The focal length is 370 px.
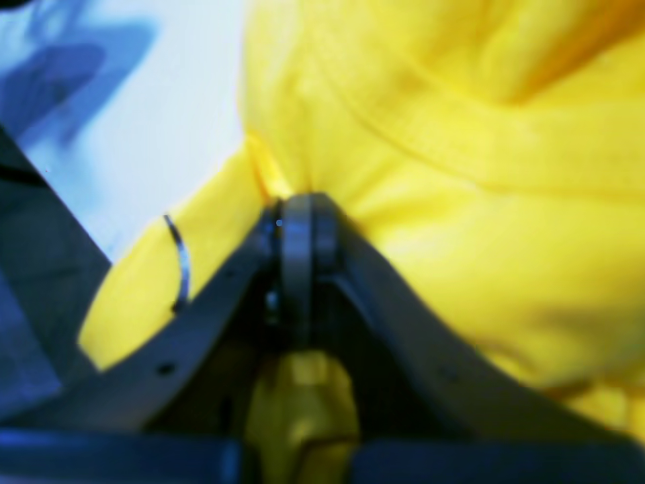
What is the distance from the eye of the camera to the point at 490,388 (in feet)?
0.18

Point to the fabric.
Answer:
(322,161)

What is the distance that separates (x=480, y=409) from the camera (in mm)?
52

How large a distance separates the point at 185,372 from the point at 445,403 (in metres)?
0.04

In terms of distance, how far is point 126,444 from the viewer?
0.04 meters

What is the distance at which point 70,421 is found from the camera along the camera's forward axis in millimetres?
47

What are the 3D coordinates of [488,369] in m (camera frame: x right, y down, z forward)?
(0.026, 0.020, 0.060)

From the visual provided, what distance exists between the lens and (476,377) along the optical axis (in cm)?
5.8

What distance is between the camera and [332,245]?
0.09 m

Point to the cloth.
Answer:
(511,201)

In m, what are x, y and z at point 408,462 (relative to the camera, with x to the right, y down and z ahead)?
(0.009, 0.023, 0.039)

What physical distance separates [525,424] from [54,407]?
0.06 meters

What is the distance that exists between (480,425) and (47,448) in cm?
5.1

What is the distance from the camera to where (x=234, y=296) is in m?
0.08

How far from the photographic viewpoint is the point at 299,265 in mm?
90
